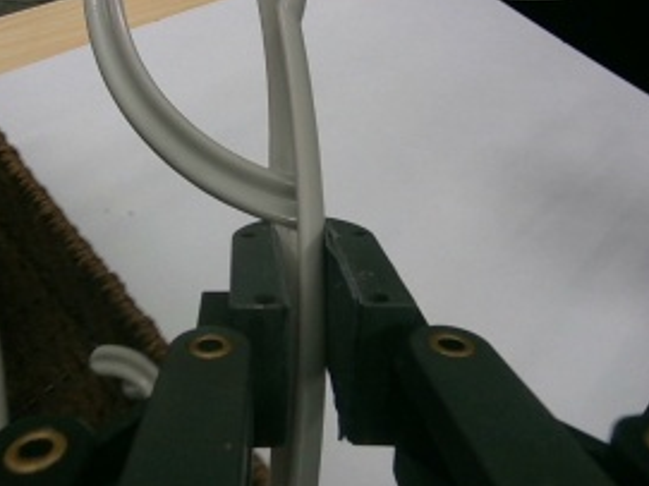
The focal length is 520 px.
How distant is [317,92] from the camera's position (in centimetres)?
47.8

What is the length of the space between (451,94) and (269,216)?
0.48 meters

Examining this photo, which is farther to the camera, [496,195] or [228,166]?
[496,195]

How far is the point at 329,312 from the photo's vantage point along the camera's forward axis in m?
0.09

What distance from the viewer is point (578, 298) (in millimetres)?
428

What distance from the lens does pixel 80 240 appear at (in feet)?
0.66

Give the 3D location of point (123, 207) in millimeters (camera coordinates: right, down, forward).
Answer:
(-143, -25, 354)

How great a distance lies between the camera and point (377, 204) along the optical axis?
42.2cm

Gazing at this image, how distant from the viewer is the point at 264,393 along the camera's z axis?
7.3cm

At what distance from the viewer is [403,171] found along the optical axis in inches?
17.79

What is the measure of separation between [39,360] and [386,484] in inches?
8.27

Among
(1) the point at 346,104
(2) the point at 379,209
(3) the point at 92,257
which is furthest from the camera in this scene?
(1) the point at 346,104

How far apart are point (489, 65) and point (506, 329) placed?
0.32m

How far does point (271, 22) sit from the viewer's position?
0.309 feet

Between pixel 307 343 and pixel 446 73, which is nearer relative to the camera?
pixel 307 343

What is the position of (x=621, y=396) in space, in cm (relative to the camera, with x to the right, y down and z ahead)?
(20.2, 10.5, 38.9)

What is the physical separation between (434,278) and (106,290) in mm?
262
